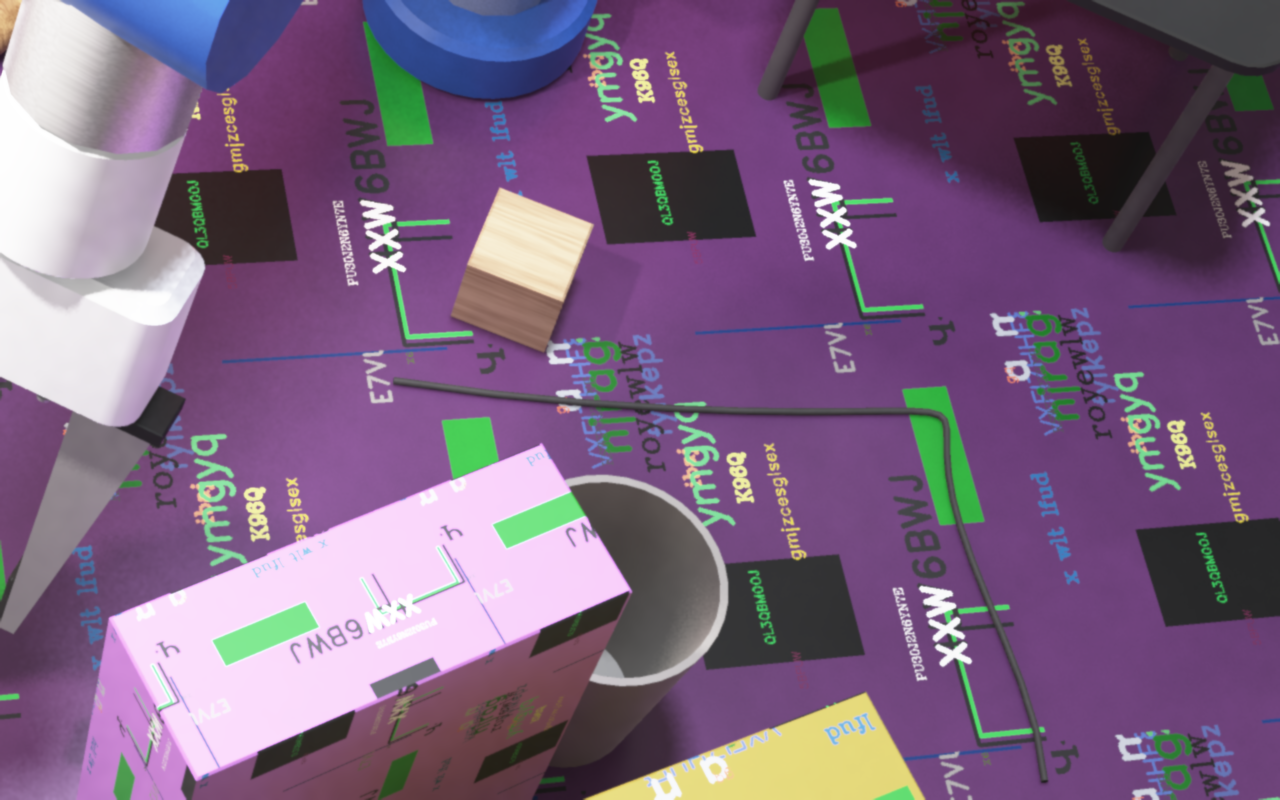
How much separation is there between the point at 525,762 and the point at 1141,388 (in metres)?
0.388

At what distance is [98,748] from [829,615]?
0.350 meters

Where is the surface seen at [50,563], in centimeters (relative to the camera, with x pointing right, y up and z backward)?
(-20.1, -5.6, -106.7)

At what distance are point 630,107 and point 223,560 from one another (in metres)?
0.293

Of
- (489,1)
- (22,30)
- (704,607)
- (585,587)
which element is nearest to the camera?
(22,30)

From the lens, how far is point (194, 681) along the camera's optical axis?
3.138ft

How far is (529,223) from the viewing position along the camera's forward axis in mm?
1282

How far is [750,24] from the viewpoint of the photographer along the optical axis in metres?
1.416

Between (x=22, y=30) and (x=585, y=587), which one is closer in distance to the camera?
(x=22, y=30)

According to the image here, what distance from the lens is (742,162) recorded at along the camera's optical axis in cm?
137.5

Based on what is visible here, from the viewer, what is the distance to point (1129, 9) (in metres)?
1.263

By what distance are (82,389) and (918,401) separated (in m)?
0.446

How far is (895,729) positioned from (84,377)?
1.316ft

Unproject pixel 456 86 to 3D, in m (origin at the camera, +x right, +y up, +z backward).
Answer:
(-0.079, 0.135, -1.349)

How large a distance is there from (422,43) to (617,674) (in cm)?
29.2

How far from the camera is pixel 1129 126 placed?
143.5cm

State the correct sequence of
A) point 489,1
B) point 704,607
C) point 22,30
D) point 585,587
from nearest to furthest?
1. point 22,30
2. point 585,587
3. point 704,607
4. point 489,1

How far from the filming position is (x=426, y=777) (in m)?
1.058

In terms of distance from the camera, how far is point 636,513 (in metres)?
1.171

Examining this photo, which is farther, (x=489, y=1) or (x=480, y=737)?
(x=489, y=1)

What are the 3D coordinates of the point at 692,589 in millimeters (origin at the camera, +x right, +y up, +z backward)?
(20, -71, -1169)

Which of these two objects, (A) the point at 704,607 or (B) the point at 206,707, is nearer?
(B) the point at 206,707

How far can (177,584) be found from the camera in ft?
3.969
